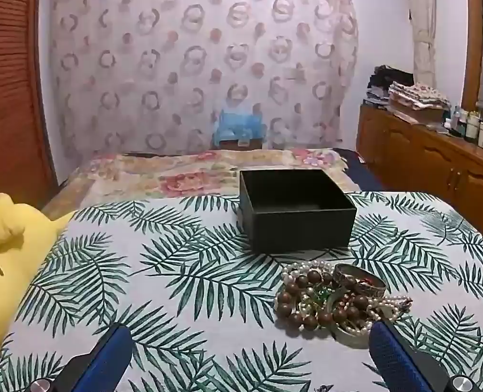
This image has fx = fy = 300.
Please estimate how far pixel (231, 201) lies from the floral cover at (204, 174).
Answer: 89.3 centimeters
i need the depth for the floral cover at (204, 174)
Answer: 134.5 centimeters
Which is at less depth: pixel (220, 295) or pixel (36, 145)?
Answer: pixel (220, 295)
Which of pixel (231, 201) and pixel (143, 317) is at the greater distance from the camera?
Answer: pixel (231, 201)
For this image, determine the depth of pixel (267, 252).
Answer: 34.9 centimeters
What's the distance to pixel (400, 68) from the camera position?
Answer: 204.6 centimeters
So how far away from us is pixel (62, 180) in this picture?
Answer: 218.4 centimeters
